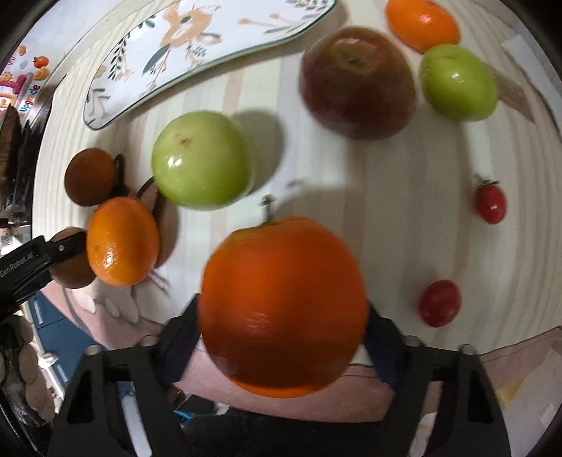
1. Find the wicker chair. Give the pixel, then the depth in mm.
no wicker chair in this image
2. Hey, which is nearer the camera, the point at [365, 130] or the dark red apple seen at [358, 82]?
the dark red apple seen at [358, 82]
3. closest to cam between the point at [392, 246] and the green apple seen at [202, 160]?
the green apple seen at [202, 160]
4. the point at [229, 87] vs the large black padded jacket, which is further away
can't see any large black padded jacket
